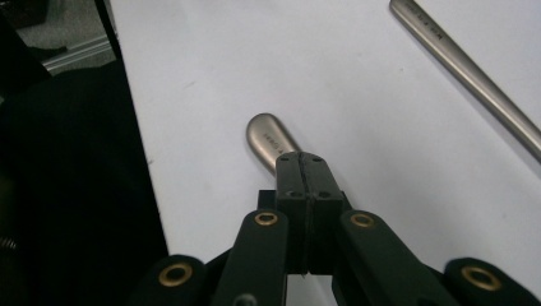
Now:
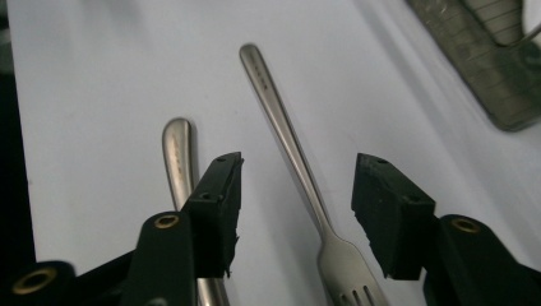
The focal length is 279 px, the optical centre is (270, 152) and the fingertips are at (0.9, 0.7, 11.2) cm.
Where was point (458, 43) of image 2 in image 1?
out of view
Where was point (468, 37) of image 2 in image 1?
out of view
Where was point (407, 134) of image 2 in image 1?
out of view
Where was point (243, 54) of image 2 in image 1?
[395, 5]
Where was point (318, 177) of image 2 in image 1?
out of view
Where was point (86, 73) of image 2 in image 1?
[202, 39]
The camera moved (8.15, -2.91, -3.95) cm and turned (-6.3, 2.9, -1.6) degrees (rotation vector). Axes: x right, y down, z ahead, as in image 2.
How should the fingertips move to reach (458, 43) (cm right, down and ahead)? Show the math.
Same point in image 1: out of view, so can't triangulate
Depth by eye ≈ 15.8 cm
Right of the camera ≈ 10.8 cm
Down from the camera ≈ -6.3 cm
Offset = (right, down, depth) - fingertips = (10.8, -6.3, 15.8) - (0.9, 0.7, 11.2) = (9.9, -7.0, 4.6) cm
If I closed now, would that point be between the fingertips? no
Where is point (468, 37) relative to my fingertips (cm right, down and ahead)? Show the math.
Same point in image 1: out of view, so can't triangulate
Depth by eye ≈ 15.0 cm
Right of the camera ≈ 10.8 cm
Down from the camera ≈ -6.3 cm
Offset = (right, down, depth) - fingertips = (10.8, -6.3, 15.0) - (0.9, 0.7, 11.2) = (9.9, -7.0, 3.8) cm
If I closed now, would that point be between the fingertips? no
